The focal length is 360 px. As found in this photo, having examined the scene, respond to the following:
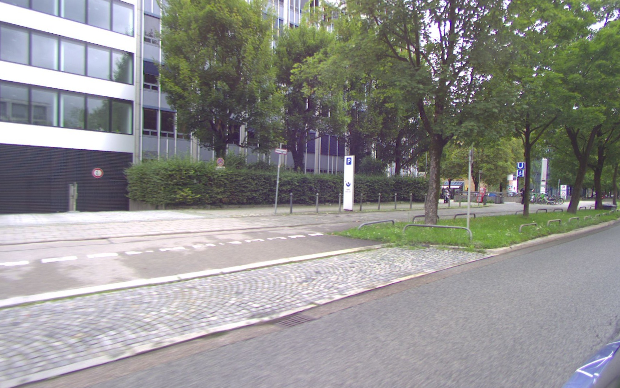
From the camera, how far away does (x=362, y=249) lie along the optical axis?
344 inches

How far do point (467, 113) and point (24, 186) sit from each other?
23.3 meters

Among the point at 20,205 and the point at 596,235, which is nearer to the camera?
the point at 596,235

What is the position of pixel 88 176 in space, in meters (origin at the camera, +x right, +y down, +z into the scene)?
(-14.05, -1.05, 22.37)

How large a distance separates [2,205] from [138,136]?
8478mm

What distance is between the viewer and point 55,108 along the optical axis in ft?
69.9

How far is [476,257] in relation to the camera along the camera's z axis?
27.8 feet

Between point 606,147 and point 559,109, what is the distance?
1752cm

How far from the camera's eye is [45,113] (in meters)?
25.0

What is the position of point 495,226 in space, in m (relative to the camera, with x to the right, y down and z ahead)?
(6.81, 1.16, 13.39)

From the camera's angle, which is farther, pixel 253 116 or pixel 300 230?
pixel 253 116

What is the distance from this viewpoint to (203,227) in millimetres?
10401

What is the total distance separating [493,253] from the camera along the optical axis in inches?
364

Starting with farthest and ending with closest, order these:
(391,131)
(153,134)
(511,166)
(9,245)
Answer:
(511,166), (153,134), (391,131), (9,245)

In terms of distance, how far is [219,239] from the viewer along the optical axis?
29.2 ft

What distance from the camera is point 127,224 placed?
10.4 metres

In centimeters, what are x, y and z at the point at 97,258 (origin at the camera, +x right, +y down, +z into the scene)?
(-397, 115, 659)

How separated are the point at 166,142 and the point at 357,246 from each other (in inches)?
815

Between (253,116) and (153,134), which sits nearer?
(253,116)

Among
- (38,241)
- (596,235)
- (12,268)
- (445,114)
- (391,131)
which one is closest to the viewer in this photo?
(12,268)

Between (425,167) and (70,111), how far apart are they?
53676 mm

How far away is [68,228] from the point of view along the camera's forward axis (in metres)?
9.20

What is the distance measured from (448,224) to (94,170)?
21.2 metres
